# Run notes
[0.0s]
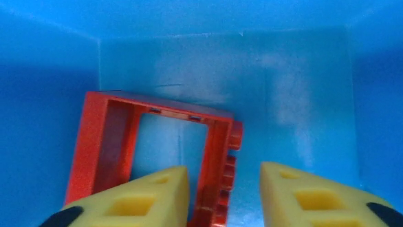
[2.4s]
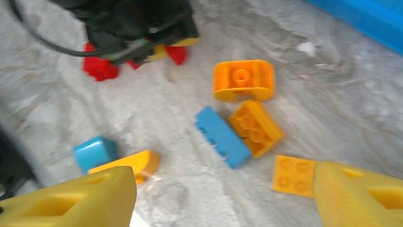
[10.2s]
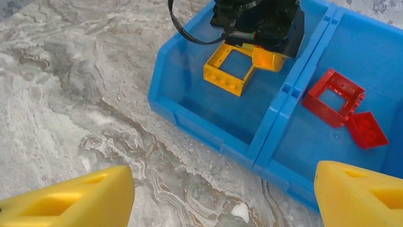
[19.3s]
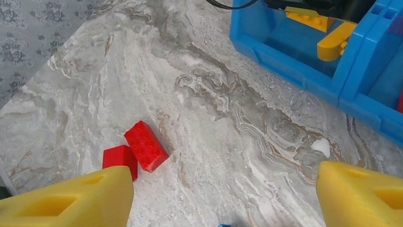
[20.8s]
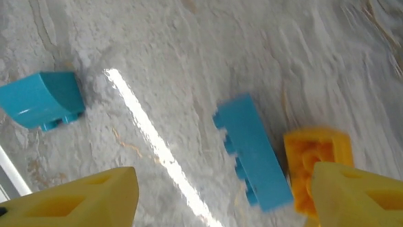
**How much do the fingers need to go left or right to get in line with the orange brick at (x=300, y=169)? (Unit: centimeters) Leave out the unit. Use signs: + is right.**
+4.5

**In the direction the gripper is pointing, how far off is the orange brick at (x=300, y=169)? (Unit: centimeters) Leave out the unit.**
4.8

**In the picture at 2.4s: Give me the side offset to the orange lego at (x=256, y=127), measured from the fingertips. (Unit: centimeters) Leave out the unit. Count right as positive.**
+3.3

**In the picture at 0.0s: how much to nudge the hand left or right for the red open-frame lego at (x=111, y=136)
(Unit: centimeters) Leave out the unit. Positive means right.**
-4.7

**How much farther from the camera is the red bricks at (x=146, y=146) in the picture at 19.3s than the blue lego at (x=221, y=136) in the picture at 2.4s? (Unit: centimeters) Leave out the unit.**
9.3

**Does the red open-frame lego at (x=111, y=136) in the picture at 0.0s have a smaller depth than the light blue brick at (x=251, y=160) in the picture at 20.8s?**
yep

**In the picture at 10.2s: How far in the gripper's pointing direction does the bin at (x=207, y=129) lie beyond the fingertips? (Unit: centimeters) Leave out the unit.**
18.5

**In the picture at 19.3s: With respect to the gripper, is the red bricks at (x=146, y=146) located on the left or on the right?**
left

